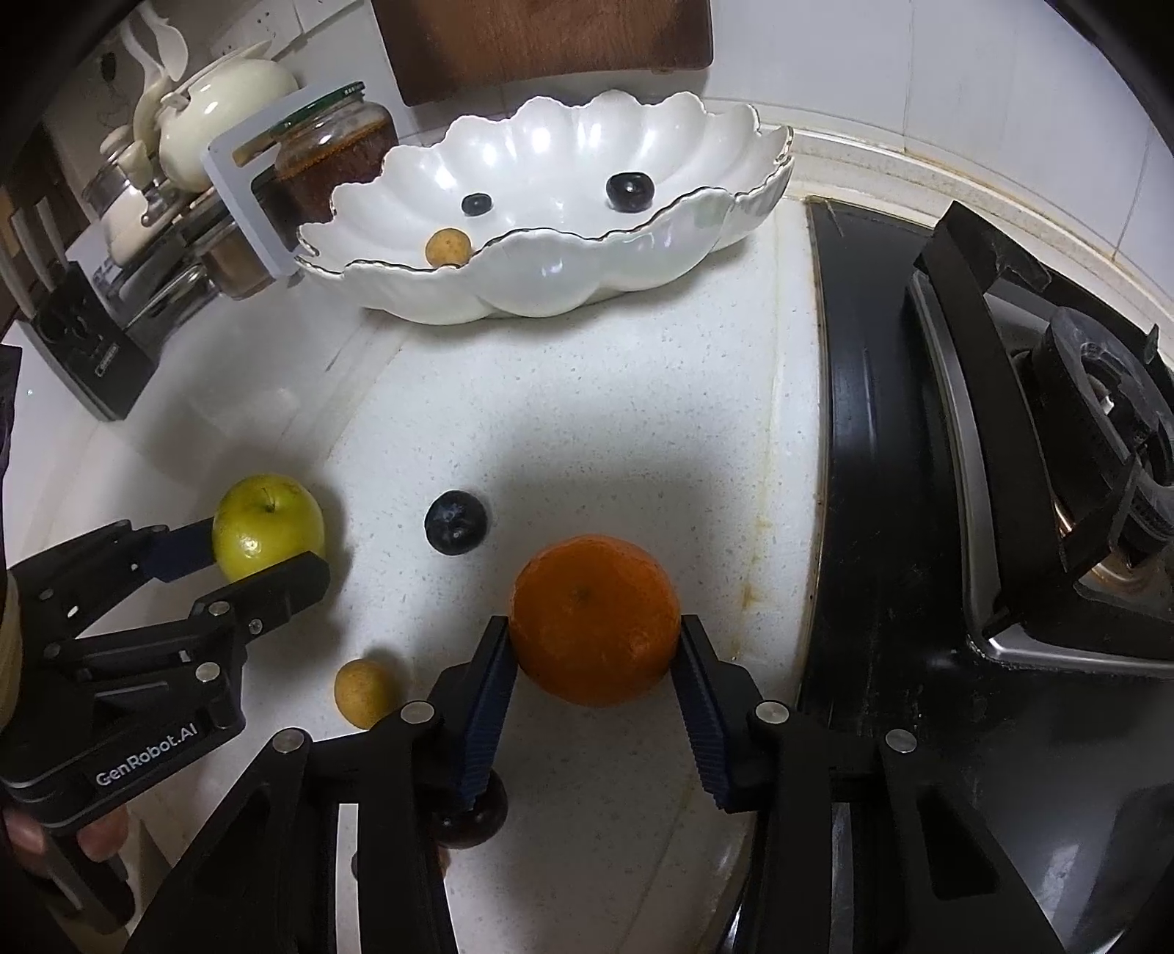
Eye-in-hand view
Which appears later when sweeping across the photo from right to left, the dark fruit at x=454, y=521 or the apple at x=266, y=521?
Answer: the apple
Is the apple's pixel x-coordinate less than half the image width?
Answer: yes
